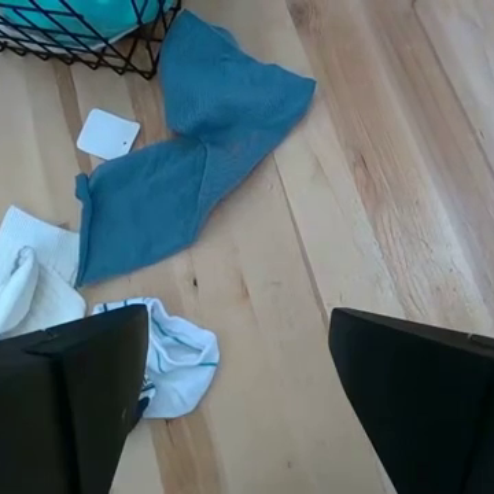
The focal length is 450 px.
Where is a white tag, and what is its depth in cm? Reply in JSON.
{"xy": [109, 132], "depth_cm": 34.8}
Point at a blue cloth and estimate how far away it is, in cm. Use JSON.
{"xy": [185, 165], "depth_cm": 31.8}
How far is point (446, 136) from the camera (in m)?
0.280
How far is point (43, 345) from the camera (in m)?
0.068
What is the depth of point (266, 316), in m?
0.291
